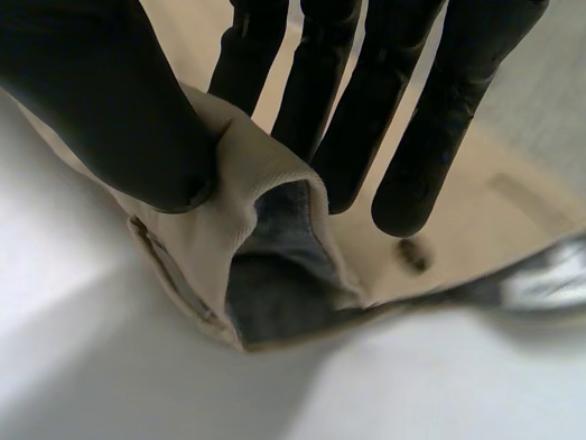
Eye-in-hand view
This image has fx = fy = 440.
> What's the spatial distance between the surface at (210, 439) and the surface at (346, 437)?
5.2 cm
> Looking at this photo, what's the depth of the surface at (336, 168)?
13.1 cm
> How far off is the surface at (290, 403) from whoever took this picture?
16.2 cm
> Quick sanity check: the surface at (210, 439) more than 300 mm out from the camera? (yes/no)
no
